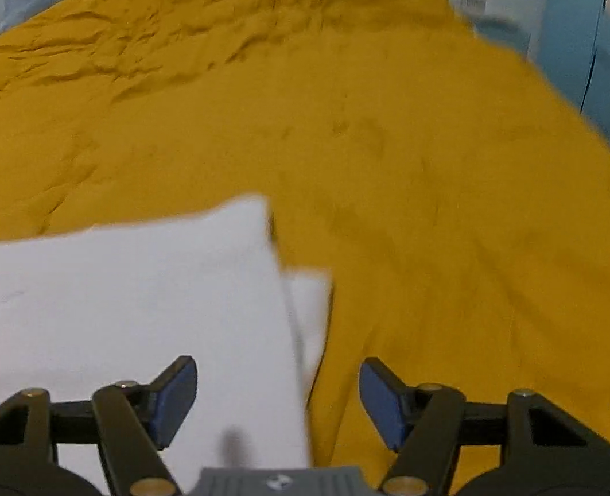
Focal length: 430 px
Does the surface at <185, 121> sit beyond the 100 cm mark from the camera?
(a) No (b) Yes
a
What's the depth to the shirt at <55, 302>?
(a) 26.9 cm (b) 13.9 cm
a
Estimate the distance from the camera to the surface at <486, 363>.
(a) 22.5 cm (b) 36.6 cm
a
I want to know how far the surface at <351, 109> is from the camera.
(a) 254.6 cm (b) 84.0 cm (c) 146.3 cm (d) 48.3 cm
d
Give me the depth of the surface at <263, 420>.
(a) 9.9 cm (b) 41.3 cm (c) 20.2 cm (d) 84.3 cm
c
Which is nearer to us in this shot, the surface at <585, 157> or the surface at <318, 420>?
(a) the surface at <318, 420> (b) the surface at <585, 157>
a
So how far away from us is the surface at <148, 46> in this picture?
(a) 50.7 cm (b) 30.6 cm (c) 84.0 cm
c
